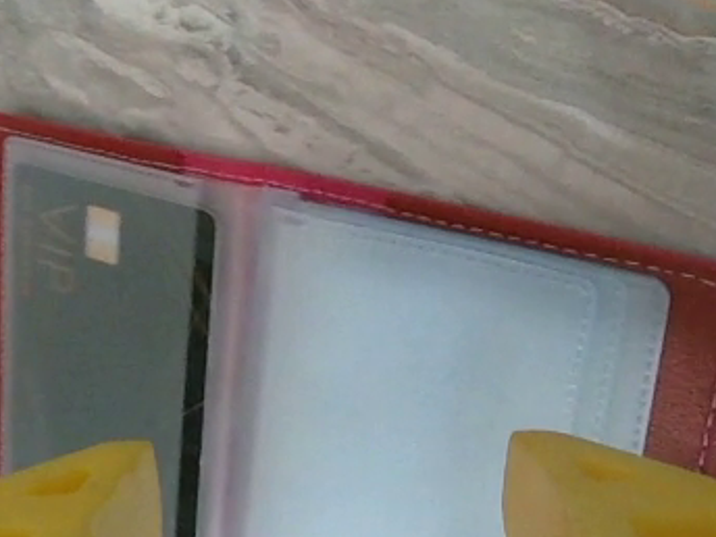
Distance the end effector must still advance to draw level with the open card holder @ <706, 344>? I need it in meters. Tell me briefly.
Close to 0.027 m.

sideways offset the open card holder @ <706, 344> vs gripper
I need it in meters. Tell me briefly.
I'd say 0.055 m to the right.

